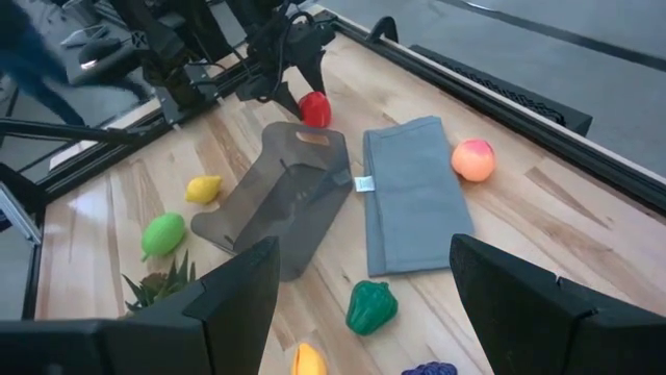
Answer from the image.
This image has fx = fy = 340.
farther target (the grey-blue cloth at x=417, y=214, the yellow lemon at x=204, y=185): yellow lemon
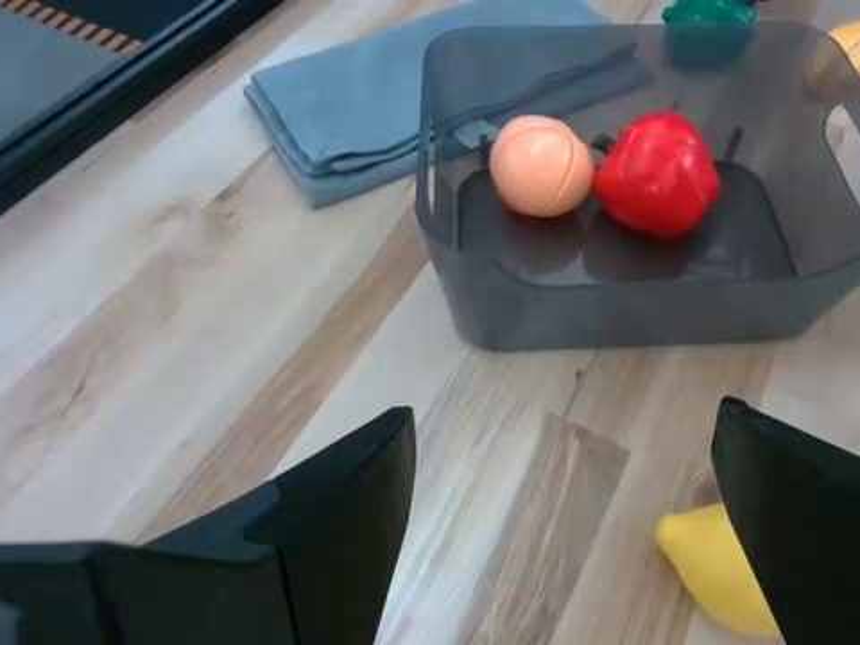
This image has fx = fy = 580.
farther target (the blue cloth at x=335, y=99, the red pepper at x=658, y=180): blue cloth
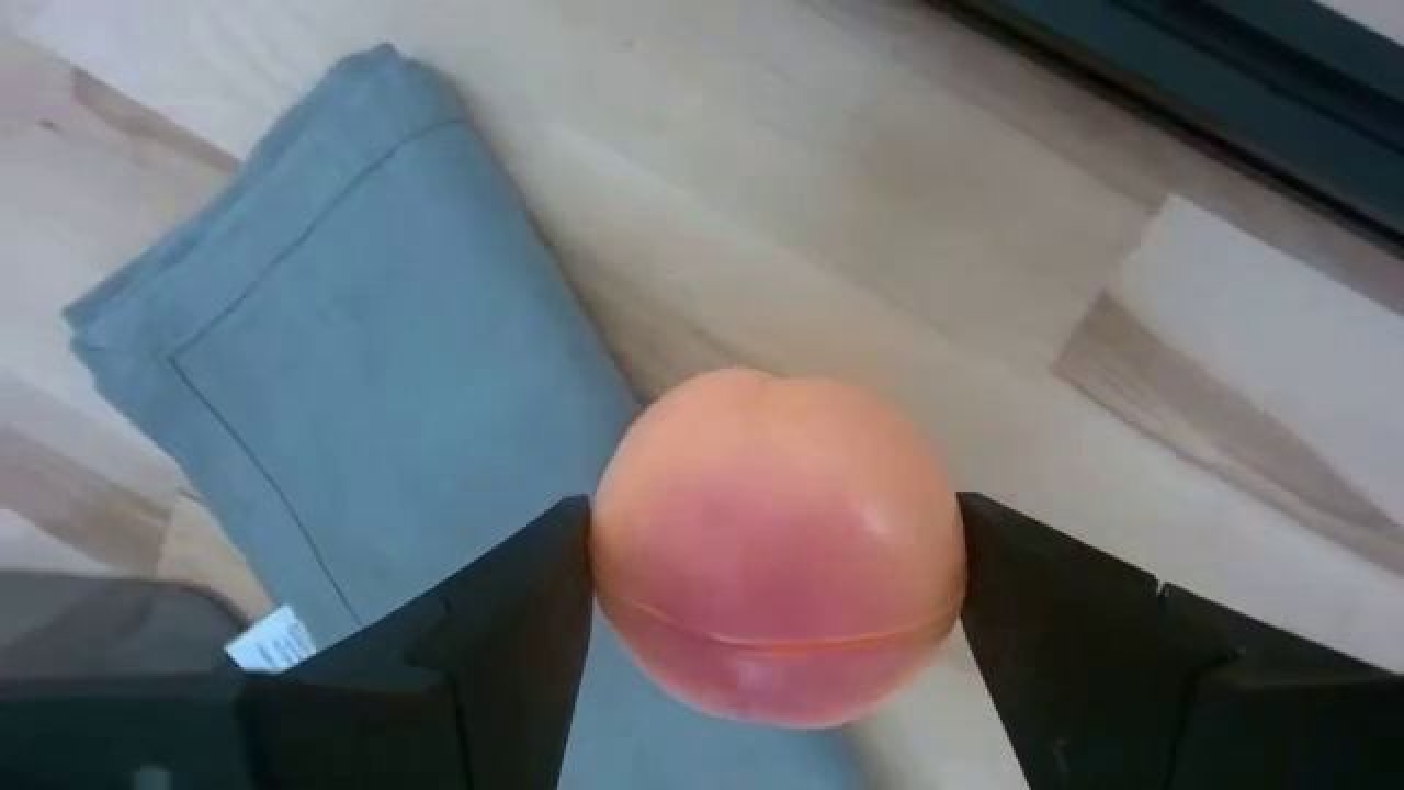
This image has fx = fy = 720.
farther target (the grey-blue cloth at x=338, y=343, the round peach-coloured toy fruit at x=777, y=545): grey-blue cloth
